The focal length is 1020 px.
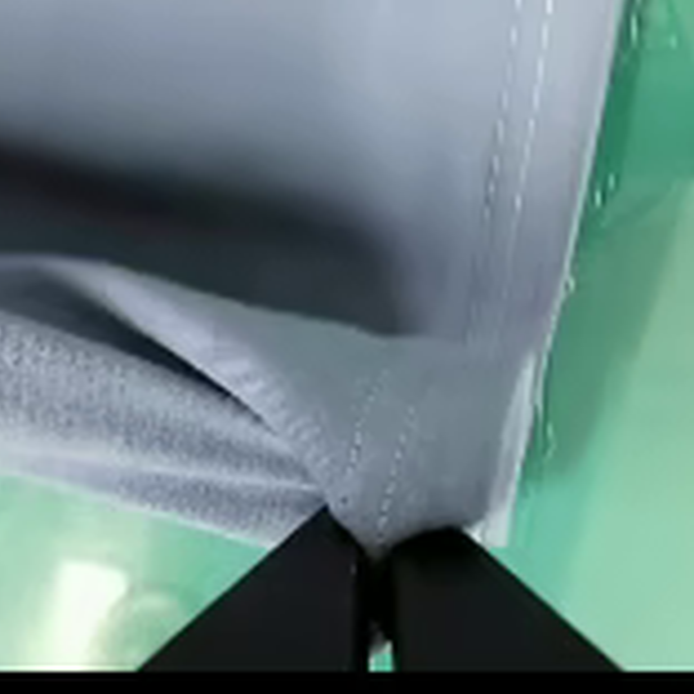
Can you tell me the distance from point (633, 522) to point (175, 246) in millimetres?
116

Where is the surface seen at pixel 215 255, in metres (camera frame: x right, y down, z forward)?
(-0.026, -0.018, 0.198)

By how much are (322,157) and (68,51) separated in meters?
0.050

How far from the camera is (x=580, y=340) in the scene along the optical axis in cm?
20.6

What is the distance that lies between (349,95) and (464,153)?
24 millimetres

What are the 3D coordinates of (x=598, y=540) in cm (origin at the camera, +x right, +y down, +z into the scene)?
(5.6, 4.3, 22.8)

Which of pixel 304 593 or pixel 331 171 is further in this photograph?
pixel 331 171

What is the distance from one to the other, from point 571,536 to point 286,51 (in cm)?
12.2

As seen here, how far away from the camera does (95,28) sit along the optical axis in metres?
0.184

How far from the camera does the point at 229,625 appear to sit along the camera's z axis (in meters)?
0.114

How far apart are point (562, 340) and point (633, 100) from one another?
4.9 centimetres

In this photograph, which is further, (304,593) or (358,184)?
(358,184)

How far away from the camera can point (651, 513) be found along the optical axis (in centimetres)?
22.3

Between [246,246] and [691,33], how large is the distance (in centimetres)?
8.9

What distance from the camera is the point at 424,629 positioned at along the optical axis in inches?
4.49

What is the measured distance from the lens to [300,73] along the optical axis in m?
0.184

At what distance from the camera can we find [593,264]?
0.198 metres

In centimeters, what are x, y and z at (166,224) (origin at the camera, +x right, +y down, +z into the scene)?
(-3.5, -2.4, 19.7)

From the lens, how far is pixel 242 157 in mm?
191

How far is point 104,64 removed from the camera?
18.6 centimetres
